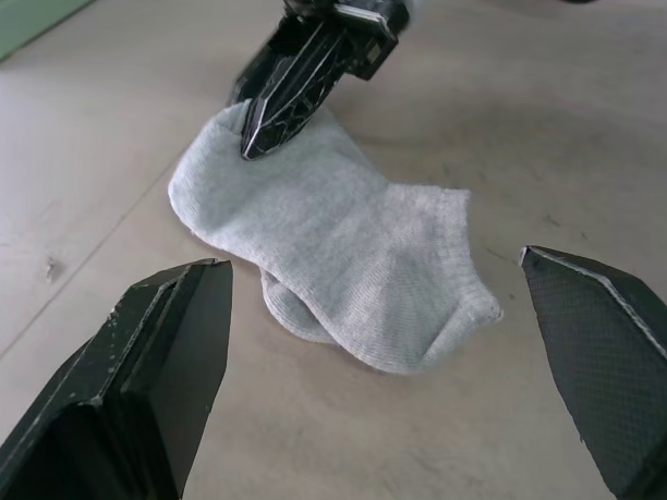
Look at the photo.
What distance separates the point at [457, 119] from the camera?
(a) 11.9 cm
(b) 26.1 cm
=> b
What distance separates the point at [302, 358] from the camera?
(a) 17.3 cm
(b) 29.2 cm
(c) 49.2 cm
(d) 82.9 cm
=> a
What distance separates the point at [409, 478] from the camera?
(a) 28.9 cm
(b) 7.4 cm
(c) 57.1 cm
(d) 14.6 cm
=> d
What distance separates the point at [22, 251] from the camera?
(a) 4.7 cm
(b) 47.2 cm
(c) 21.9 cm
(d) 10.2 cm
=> c
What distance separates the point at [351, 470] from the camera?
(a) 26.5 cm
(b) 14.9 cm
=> b
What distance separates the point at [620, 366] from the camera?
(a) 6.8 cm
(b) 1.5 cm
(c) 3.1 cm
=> a
